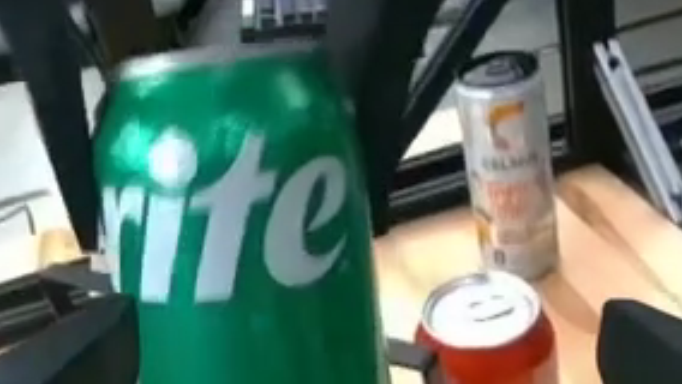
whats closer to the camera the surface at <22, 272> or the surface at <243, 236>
surface at <243, 236>
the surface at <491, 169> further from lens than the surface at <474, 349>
yep
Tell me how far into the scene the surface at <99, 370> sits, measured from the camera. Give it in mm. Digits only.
89
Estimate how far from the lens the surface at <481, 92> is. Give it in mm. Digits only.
507
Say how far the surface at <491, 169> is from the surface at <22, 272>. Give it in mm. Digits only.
445
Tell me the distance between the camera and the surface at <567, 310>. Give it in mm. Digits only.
530
